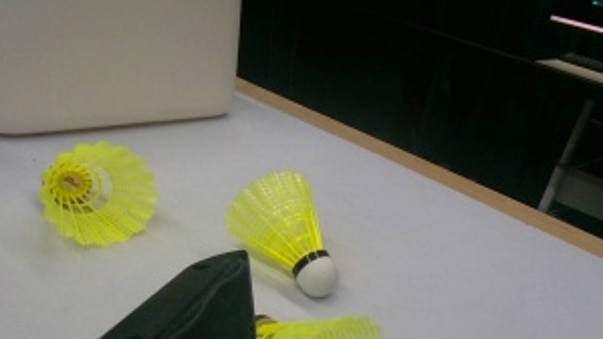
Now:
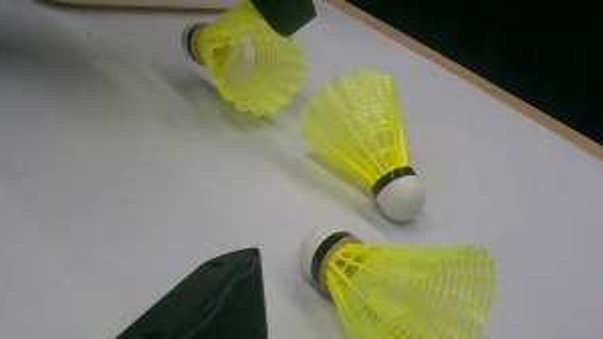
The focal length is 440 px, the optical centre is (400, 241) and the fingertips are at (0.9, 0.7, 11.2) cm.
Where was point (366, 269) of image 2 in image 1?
out of view
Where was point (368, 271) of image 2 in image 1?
out of view
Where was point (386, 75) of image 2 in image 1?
[297, 174]
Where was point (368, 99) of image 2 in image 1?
[281, 197]
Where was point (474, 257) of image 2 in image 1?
[366, 324]
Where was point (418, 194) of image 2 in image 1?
[332, 272]
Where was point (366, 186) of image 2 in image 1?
[287, 269]
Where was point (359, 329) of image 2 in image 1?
out of view
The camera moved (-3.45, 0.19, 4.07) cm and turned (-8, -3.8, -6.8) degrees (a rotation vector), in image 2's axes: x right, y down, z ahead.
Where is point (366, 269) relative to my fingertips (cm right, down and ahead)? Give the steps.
Same point in image 1: out of view, so can't triangulate
Depth ≈ 15.9 cm
Right of the camera = (x - centre x) · depth / focal length = (366 - 400) · 15.9 / 440 = -1.2 cm
Down from the camera = (y - centre y) · depth / focal length = (269 - 241) · 15.9 / 440 = 1.0 cm
From the fingertips = (right, down, depth) - fingertips = (-1.2, 1.0, 15.9) - (0.9, 0.7, 11.2) = (-2.1, 0.3, 4.7) cm
If I closed now, would that point be between the fingertips? no
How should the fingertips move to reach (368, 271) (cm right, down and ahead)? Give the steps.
Same point in image 1: out of view, so can't triangulate
Depth ≈ 15.7 cm
Right of the camera = (x - centre x) · depth / focal length = (368 - 400) · 15.7 / 440 = -1.1 cm
Down from the camera = (y - centre y) · depth / focal length = (271 - 241) · 15.7 / 440 = 1.1 cm
From the fingertips = (right, down, depth) - fingertips = (-1.1, 1.1, 15.7) - (0.9, 0.7, 11.2) = (-2.0, 0.4, 4.5) cm
If I closed now, would that point be between the fingertips? no
